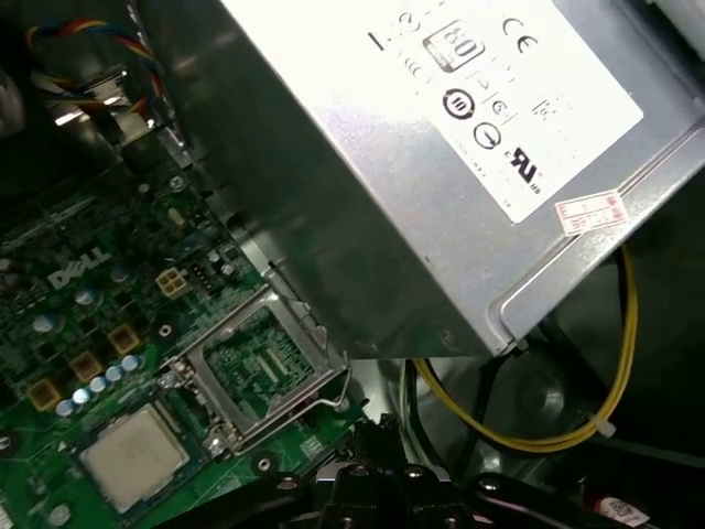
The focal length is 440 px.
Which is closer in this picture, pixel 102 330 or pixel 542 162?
pixel 542 162

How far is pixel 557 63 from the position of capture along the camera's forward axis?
9.1 centimetres

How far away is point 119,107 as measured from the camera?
0.550ft

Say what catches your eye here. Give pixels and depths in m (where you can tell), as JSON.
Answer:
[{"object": "smooth yellow cable", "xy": [629, 341]}, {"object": "tall brushed grey metal box", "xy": [364, 187], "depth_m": 0.078}]

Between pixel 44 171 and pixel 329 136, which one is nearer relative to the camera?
pixel 329 136

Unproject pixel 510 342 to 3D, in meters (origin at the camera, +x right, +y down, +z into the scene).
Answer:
(0.028, 0.013, 0.076)

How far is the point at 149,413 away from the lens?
0.607 ft

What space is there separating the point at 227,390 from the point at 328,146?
0.151 metres

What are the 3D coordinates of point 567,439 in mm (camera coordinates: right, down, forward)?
(80, 63, 160)

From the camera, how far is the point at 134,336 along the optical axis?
18.8 cm

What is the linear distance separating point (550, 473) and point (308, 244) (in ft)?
0.600

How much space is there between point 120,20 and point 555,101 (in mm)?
137

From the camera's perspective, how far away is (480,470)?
22.3 cm

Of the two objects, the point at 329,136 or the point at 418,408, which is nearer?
the point at 329,136

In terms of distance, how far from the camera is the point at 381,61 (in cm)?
8.3

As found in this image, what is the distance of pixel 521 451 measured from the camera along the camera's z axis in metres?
0.167

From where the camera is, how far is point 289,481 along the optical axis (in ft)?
0.343

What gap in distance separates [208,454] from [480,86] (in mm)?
180
